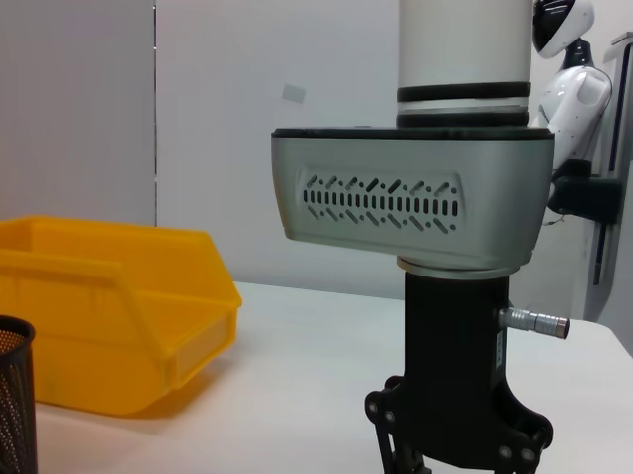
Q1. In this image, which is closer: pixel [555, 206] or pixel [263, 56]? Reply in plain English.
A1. It looks like pixel [263, 56] is nearer.

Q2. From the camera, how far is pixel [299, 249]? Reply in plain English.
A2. It's 84 cm away.

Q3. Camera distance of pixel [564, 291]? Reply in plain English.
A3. Somewhere near 222 cm.

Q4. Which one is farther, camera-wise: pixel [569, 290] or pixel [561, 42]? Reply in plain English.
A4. Pixel [569, 290] is further.

